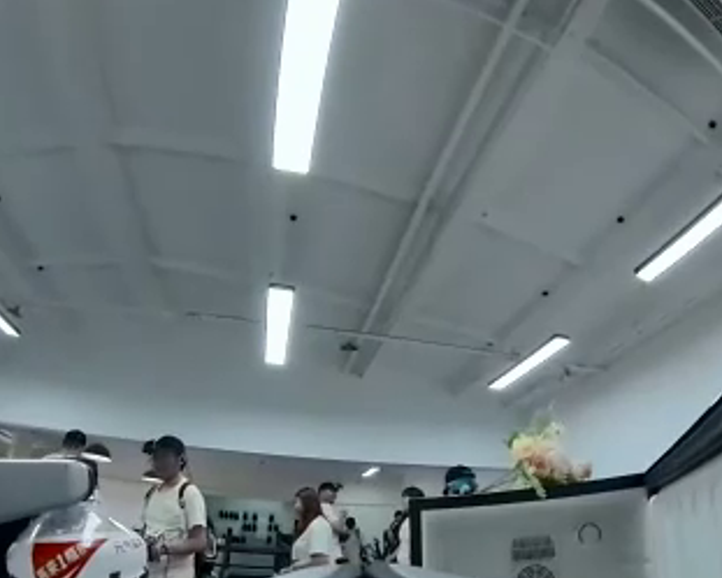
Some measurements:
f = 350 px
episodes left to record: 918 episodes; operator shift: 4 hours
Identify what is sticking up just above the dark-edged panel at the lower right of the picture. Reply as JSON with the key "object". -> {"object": "flowers"}
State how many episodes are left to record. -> There are 918 episodes left to record.
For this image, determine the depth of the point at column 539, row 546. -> Close to 1.7 feet.
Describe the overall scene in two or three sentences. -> The camera looks up at a pale ceiling with long, bright light fixtures in a large indoor room. Along the bottom, several people stand or sit, some wearing dark caps or headgear. A clear container with a red label is at the lower left, and pale flowers stand behind a dark-edged panel at the lower right.
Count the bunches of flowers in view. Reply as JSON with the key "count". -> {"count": 1}
